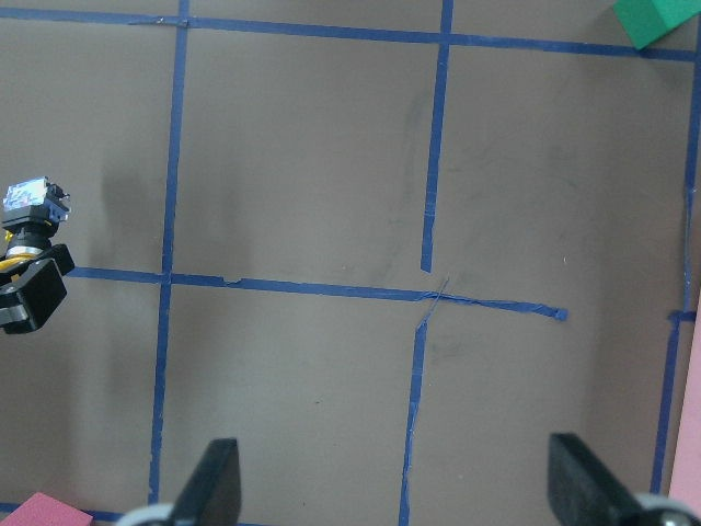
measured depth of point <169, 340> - 18.9 in
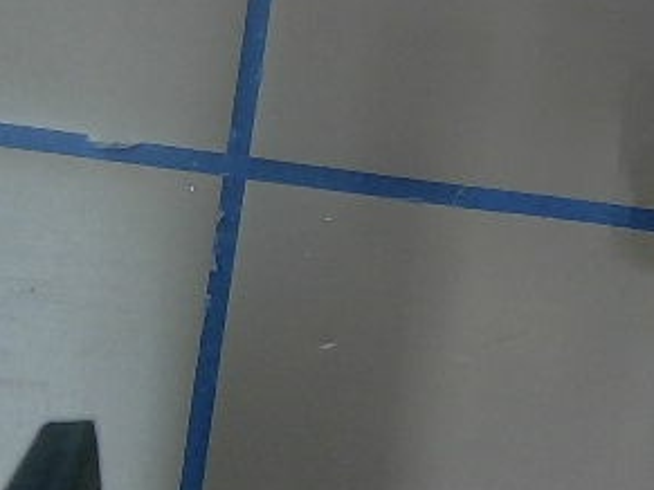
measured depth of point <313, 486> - 18.7 in
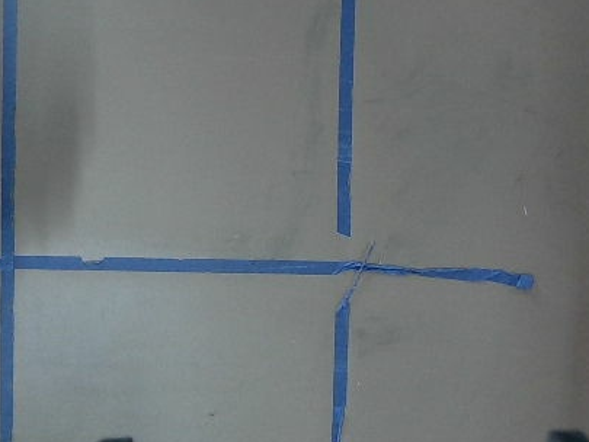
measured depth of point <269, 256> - 19.0 in
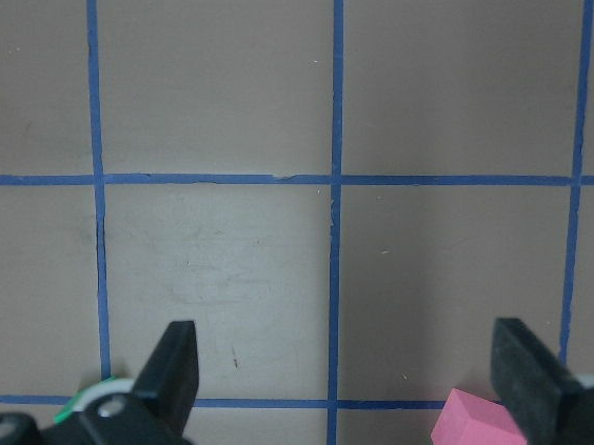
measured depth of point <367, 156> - 19.1 in
